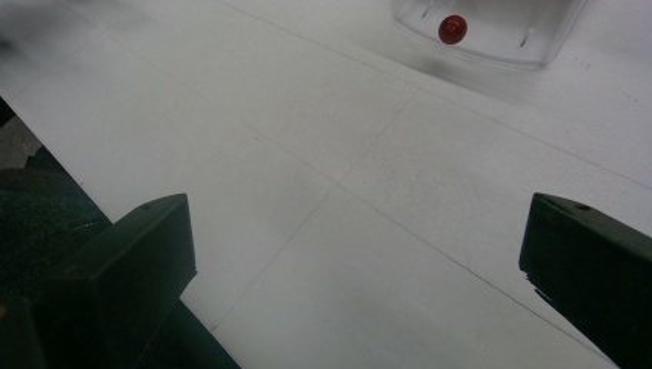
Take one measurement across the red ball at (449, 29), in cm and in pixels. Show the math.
Physical size: about 1.7 cm
Edges: (439, 29), (466, 29)
Size in pixels = 466 - 439 = 27 px
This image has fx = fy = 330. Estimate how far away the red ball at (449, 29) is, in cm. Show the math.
Distance = focal length * physical size / size in pixels = 330 * 1.7 / 27 = 20.8 cm
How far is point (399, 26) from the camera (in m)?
0.264
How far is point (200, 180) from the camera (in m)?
0.230
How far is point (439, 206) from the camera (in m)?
0.190
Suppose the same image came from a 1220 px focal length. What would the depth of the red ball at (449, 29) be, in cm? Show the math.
Distance = focal length * physical size / size in pixels = 1220 * 1.7 / 27 = 76.8 cm
